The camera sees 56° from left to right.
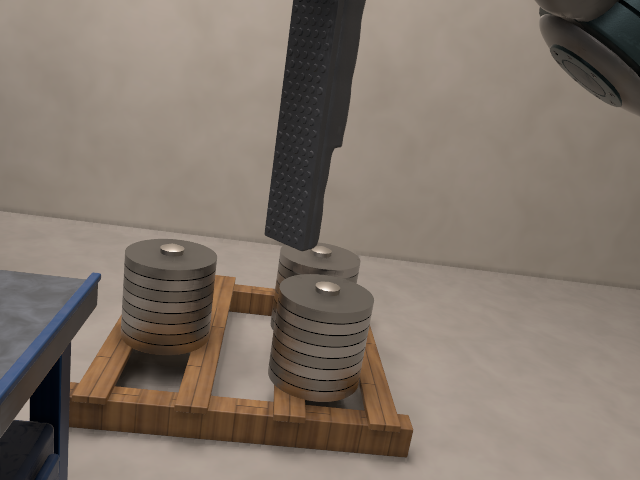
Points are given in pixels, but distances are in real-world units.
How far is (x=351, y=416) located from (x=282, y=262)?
2.545 feet

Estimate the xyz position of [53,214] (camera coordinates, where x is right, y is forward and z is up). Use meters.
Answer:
(-1.961, 4.391, 0.188)

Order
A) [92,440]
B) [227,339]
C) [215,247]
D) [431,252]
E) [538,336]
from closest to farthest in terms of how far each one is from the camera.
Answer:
[92,440] → [227,339] → [538,336] → [215,247] → [431,252]

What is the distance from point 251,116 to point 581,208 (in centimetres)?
261.0

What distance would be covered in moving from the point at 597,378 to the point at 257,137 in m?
2.678

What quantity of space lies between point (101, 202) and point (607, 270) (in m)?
3.962

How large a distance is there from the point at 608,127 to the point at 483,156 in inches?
37.28

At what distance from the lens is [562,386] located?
3.064 meters

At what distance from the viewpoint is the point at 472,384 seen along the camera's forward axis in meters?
2.944

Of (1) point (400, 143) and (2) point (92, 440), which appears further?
(1) point (400, 143)

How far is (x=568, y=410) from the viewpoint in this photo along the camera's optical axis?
2842mm

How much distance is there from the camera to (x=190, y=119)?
4.237 meters

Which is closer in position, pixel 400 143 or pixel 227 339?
pixel 227 339

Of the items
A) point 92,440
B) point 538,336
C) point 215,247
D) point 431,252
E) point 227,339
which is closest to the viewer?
point 92,440

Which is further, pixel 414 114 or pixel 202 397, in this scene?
pixel 414 114

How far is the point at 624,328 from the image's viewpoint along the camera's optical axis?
397.5 centimetres

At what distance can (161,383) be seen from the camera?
2550mm

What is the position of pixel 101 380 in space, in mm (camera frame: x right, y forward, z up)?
(-815, 2225, -524)

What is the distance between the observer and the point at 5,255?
11.825 feet

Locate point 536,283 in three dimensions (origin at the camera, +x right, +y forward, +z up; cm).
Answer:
(167.2, 460.9, -33.6)

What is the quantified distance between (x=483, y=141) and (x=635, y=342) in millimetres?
1706

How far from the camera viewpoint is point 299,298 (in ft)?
7.452

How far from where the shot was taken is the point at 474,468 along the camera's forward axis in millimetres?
2314
